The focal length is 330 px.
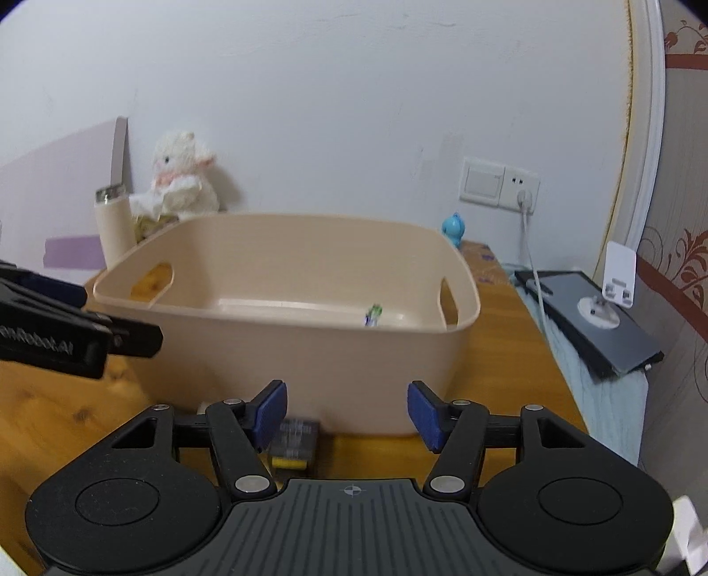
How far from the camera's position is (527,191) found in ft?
1.982

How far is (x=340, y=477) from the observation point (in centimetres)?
22.5

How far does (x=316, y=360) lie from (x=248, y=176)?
0.596 metres

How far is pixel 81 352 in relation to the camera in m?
0.102

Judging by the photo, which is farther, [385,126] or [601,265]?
[601,265]

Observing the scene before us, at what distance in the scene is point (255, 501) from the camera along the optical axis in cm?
5.3

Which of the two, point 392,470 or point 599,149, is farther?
point 599,149

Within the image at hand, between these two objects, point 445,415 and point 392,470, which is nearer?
point 445,415

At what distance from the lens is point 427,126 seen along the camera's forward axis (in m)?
0.566

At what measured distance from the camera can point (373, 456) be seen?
0.243m

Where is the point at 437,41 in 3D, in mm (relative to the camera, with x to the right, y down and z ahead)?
(162, -517, 463)

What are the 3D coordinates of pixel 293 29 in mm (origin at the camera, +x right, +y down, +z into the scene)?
(-119, -556, 470)

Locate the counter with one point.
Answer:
(58, 420)

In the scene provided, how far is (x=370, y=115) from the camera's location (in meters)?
0.566

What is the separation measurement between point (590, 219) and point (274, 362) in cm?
77.4

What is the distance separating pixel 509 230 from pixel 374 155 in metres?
0.335

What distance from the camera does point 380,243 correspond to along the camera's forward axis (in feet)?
1.192

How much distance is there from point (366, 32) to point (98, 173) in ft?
2.263
